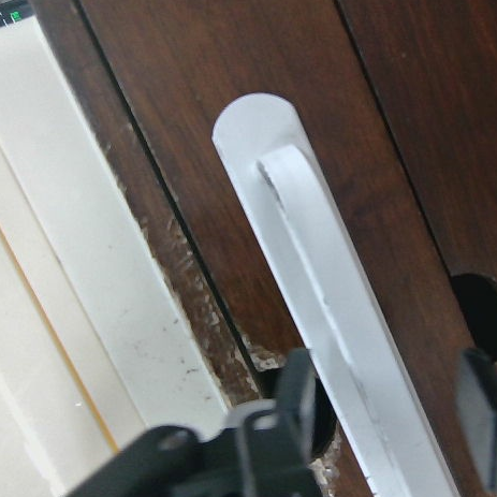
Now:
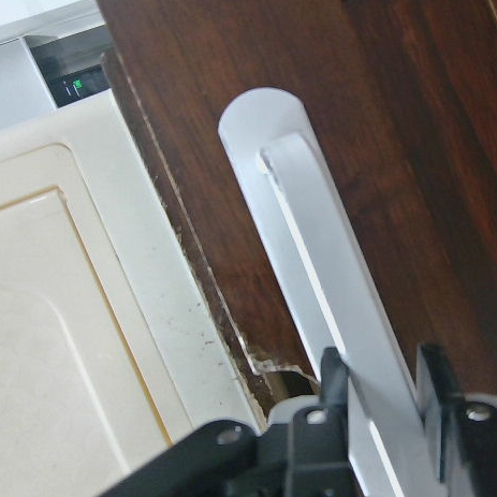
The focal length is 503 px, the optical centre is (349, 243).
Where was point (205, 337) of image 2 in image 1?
[186, 364]
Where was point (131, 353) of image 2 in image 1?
[85, 390]
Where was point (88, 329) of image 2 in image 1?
[22, 359]
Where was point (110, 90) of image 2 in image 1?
[34, 18]
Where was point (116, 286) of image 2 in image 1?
[59, 300]
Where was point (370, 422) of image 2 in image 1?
moved
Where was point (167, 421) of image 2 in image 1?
hidden
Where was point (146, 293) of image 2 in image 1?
[102, 309]
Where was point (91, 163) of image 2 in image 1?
[12, 126]
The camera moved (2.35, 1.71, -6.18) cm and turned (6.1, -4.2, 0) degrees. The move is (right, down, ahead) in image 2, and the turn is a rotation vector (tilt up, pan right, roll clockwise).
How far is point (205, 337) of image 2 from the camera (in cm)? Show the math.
In image 1: (186, 364)
Lens distortion: small
Corrected for the turn = (186, 364) rotated by (-6.1, 4.2, 0) degrees = (221, 419)
Shift in y = 419 - 337 = 82 px
Pixels from centre = 419 - 243 = 176 px
Depth = (focal length · move down - pixels from centre · move ahead) / shift = (503 · 1.71 - 176 · (-6.18)) / 82 = (860.13 - (-1087.68)) / 82 = 1947.81 / 82 = 23.8 cm
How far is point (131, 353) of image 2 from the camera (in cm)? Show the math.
In image 1: (85, 390)
Lens distortion: small
Corrected for the turn = (85, 390) rotated by (-6.1, 4.2, 0) degrees = (122, 444)
Shift in y = 444 - 353 = 91 px
Pixels from centre = 444 - 243 = 201 px
Depth = (focal length · move down - pixels from centre · move ahead) / shift = (503 · 1.71 - 201 · (-6.18)) / 91 = (860.13 - (-1242.18)) / 91 = 2102.31 / 91 = 23.1 cm
